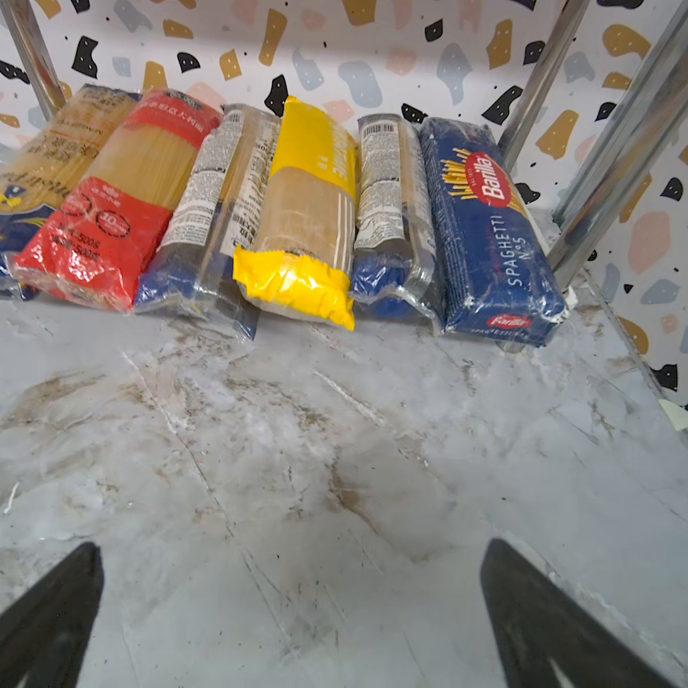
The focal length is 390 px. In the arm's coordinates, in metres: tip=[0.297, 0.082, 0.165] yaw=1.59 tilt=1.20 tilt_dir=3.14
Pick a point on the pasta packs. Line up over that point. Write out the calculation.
Pasta packs: pixel (288, 208)
Spot straight below the gripper: (273, 646)
Gap right in the picture ≈ 0.003 m
Gap up in the picture ≈ 0.220 m
Picture right, in the arm's axes = (cos(yaw), sin(yaw)) = (cos(1.59), sin(1.59)) = (-0.019, 1.000)
Picture up, in the arm's axes = (-sin(yaw), cos(yaw)) = (-1.000, -0.019)
Move = gap right * picture right + gap up * picture up = 0.003 * (-0.019, 1.000) + 0.220 * (-1.000, -0.019) = (-0.220, -0.001) m
New position = tip + move = (0.297, 0.082) + (-0.220, -0.001) = (0.077, 0.081) m
Distance to move = sqrt((-0.220)^2 + (-0.001)^2) = 0.220 m
Lined up before moving (within 0.02 m)? 0.220 >= 0.02, so no
